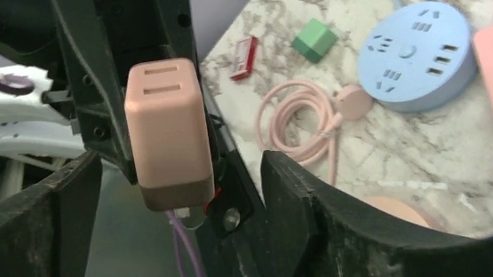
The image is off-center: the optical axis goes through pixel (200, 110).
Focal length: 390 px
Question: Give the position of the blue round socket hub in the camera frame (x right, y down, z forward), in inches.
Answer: 8.0, -1.8, 14.2

